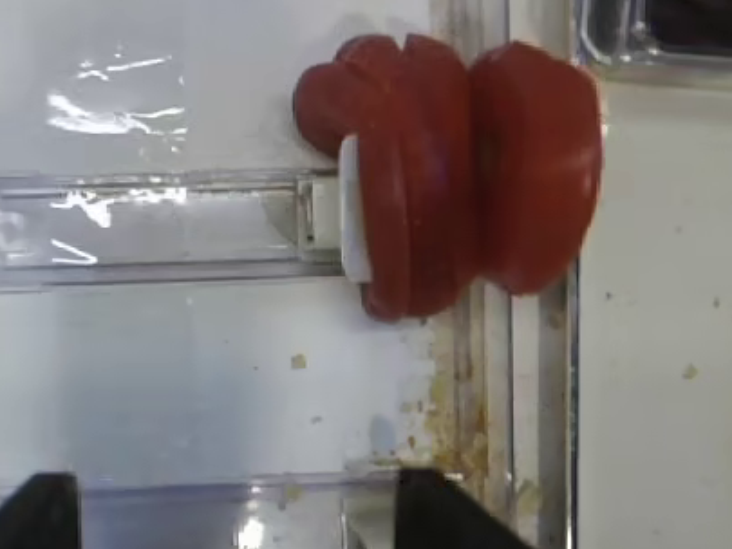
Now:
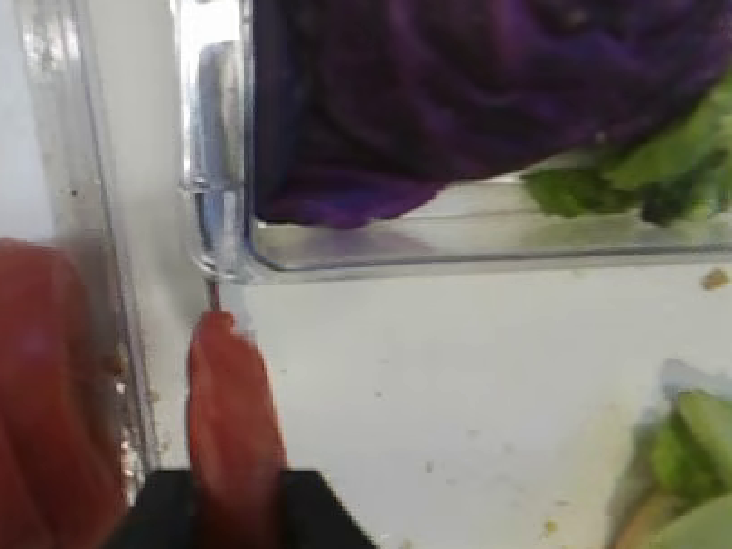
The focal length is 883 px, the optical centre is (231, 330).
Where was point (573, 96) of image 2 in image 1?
out of view
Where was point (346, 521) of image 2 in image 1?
on the gripper
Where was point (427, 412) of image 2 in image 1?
[720, 253]
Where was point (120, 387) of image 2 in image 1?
hidden
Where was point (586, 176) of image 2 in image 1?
out of view
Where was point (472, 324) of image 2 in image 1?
out of view
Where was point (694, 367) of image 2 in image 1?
out of view
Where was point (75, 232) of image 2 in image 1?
hidden
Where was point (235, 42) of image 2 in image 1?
out of view
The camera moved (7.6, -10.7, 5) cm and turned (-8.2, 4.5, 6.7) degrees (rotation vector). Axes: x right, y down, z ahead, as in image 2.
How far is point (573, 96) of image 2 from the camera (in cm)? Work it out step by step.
Match in image 1: out of view, so can't triangulate
Estimated depth ≈ 19.2 cm
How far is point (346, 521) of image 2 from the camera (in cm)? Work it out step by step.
Match in image 1: it moves with the camera, so can't triangulate
Estimated depth ≈ 10.0 cm
